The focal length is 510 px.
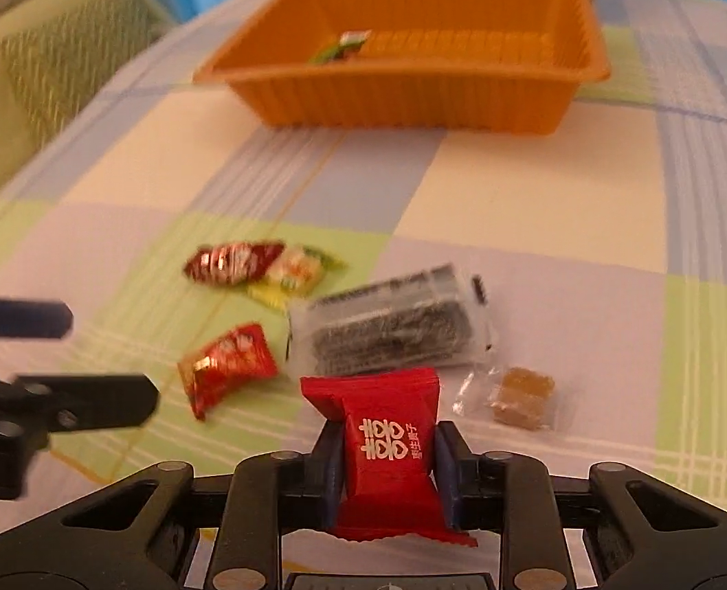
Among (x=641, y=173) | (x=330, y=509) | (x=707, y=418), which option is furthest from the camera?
(x=641, y=173)

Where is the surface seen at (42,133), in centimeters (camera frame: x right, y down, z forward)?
(-83.3, -42.0, 109.7)

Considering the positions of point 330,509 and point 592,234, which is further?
point 592,234

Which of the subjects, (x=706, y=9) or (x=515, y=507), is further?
(x=706, y=9)

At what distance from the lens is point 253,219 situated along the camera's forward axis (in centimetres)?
30.5

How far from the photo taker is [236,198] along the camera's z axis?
1.059 feet

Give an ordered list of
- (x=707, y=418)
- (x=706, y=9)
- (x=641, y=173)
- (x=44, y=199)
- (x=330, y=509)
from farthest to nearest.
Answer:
(x=706, y=9) → (x=44, y=199) → (x=641, y=173) → (x=707, y=418) → (x=330, y=509)

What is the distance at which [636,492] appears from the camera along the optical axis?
0.250 ft

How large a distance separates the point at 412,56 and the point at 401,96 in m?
0.13

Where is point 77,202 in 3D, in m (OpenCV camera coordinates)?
(-0.231, -0.076, 0.365)

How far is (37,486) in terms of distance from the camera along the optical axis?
0.21 meters

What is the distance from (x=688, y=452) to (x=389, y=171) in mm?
230

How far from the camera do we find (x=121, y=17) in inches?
42.35

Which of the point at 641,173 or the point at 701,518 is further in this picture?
the point at 641,173

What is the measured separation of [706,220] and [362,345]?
20.7 centimetres

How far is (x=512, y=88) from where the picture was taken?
0.28 m

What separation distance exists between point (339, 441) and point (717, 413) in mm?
163

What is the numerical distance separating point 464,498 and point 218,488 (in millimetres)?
46

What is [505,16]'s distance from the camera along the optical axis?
399mm

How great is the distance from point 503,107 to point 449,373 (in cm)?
18.0

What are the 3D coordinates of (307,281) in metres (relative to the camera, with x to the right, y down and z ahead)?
(-0.027, -0.007, 0.250)

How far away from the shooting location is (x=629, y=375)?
0.643 feet

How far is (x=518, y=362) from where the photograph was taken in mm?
211
